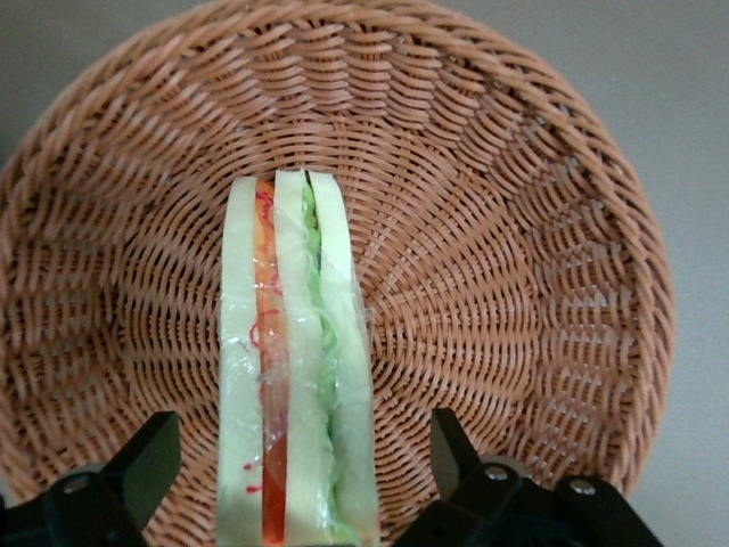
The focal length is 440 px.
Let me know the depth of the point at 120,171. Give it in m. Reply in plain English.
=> Relative to the camera, the point at 120,171 sits at a depth of 0.193 meters.
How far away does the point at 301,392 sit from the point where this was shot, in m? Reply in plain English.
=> The point at 301,392 appears at a camera distance of 0.137 meters.
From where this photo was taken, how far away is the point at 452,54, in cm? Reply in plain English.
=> The point at 452,54 lies at roughly 17.3 centimeters from the camera.
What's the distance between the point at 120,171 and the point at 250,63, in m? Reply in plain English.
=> Straight-line distance, the point at 120,171 to the point at 250,63: 0.074 meters.
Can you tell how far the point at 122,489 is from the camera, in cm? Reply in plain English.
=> In camera coordinates, the point at 122,489 has a depth of 10.7 centimeters.
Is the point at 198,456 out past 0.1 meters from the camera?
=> yes
